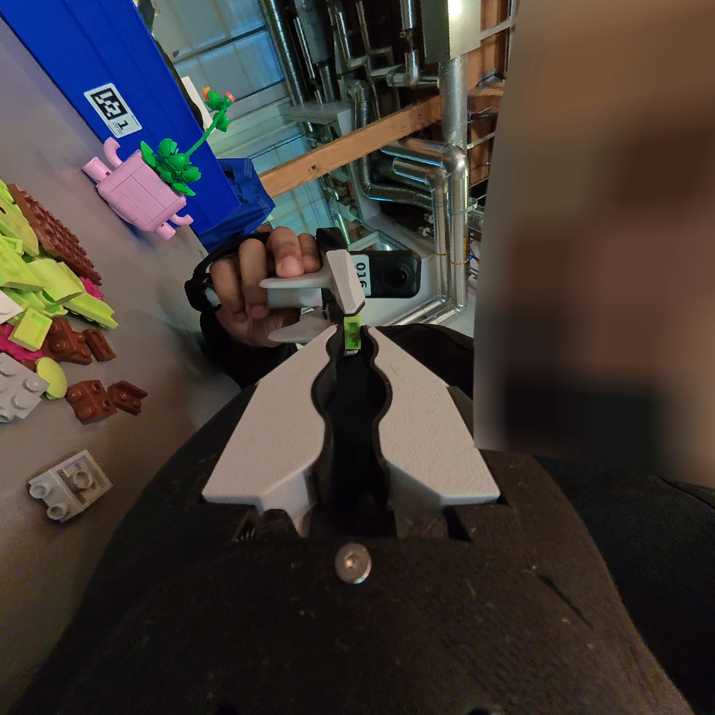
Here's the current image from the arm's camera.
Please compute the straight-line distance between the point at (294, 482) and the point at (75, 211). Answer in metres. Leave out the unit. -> 0.253
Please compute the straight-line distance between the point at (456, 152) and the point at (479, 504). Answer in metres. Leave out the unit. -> 2.975
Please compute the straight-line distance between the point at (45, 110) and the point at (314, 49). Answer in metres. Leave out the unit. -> 5.379
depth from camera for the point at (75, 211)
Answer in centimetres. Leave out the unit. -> 20.1
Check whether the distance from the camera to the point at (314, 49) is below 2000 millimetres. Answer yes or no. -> No.
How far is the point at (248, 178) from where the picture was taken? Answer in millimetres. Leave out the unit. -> 2148
